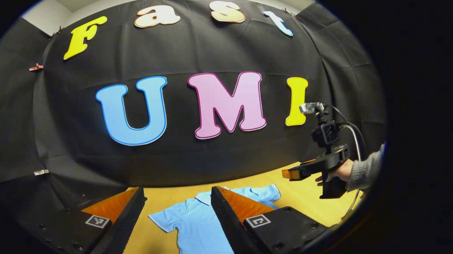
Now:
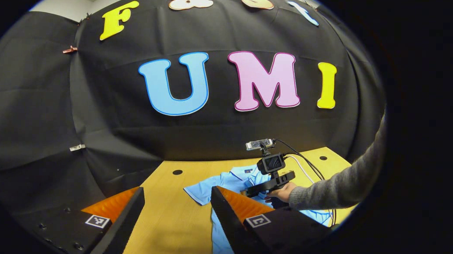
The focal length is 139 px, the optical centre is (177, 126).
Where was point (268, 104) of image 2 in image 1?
[231, 129]
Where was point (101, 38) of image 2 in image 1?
[64, 57]
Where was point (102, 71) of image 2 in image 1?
[63, 94]
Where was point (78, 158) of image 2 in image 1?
[43, 182]
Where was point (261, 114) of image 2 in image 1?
[224, 140]
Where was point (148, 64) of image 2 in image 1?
[105, 89]
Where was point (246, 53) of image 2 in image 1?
[208, 75]
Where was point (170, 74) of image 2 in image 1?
[127, 101]
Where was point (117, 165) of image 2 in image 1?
[82, 192]
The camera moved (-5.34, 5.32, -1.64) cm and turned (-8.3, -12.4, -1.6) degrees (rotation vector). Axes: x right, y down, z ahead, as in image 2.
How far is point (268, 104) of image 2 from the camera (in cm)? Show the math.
Same point in image 1: (231, 129)
Lens distortion: too large to triangulate
Estimated depth ≈ 52.2 cm
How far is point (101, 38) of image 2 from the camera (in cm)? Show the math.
Same point in image 1: (64, 57)
Lens distortion: too large to triangulate
Estimated depth ≈ 54.2 cm
